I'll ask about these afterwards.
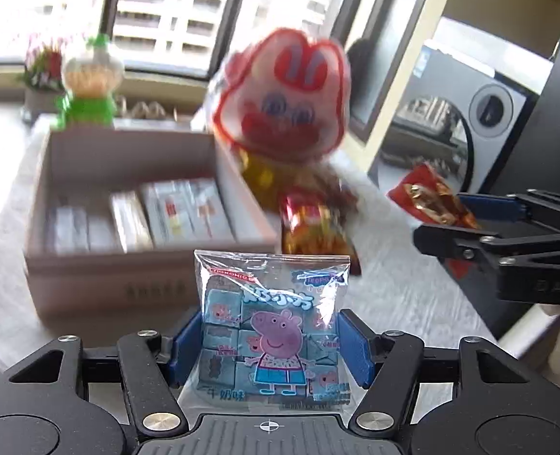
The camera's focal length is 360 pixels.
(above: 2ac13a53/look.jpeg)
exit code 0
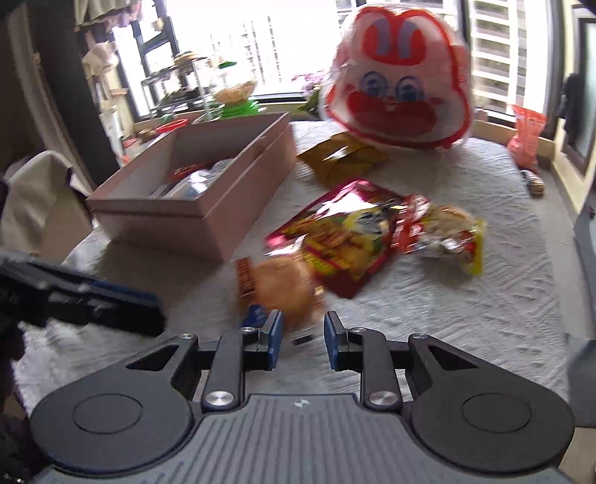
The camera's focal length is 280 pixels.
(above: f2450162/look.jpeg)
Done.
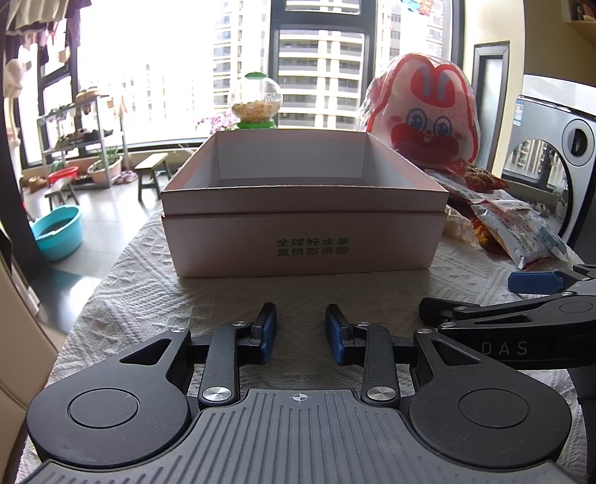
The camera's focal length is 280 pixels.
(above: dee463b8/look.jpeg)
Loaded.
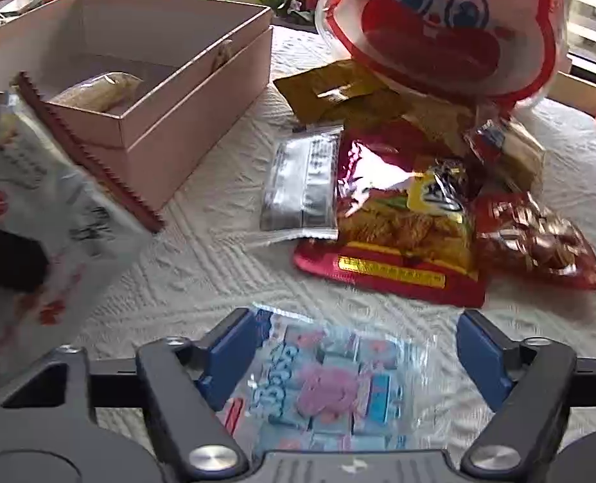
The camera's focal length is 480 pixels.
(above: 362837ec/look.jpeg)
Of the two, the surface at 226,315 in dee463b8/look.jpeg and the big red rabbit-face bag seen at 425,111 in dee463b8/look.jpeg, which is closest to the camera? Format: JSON {"estimate": "surface at 226,315 in dee463b8/look.jpeg"}
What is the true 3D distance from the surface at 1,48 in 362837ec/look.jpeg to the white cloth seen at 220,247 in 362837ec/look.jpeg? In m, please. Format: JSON {"estimate_m": 0.254}
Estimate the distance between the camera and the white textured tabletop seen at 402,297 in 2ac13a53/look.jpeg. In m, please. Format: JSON {"estimate_m": 0.390}
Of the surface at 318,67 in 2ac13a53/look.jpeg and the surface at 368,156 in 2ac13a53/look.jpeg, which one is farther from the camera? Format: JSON {"estimate": "surface at 368,156 in 2ac13a53/look.jpeg"}
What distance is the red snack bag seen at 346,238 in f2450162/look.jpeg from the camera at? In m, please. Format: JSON {"estimate_m": 0.218}
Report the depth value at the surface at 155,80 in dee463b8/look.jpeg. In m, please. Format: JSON {"estimate_m": 1.785}
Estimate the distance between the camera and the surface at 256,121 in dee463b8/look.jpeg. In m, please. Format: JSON {"estimate_m": 0.396}
